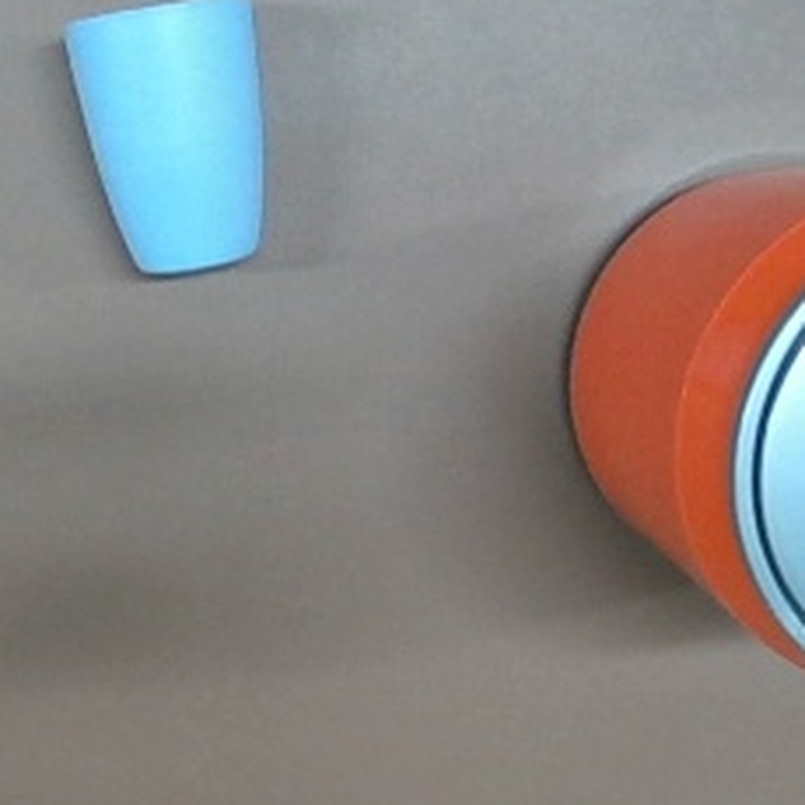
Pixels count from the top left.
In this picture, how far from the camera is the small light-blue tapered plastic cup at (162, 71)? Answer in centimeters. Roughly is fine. That's 53 centimeters.
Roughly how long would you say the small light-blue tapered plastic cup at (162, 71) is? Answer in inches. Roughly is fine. I make the small light-blue tapered plastic cup at (162, 71) about 4 inches.
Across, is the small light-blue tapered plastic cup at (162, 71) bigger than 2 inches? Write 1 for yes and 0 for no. 1
